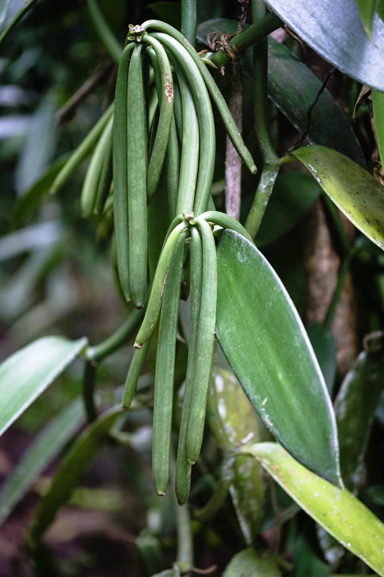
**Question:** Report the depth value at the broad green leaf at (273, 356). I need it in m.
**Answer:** 0.380 m

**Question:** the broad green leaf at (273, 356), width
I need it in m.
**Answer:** 0.049 m

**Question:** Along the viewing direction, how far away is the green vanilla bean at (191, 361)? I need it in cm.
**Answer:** 39.4 cm

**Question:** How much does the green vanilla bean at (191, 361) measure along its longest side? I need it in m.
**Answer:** 0.177 m

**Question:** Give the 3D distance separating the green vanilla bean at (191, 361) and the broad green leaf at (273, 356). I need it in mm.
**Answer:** 52 mm

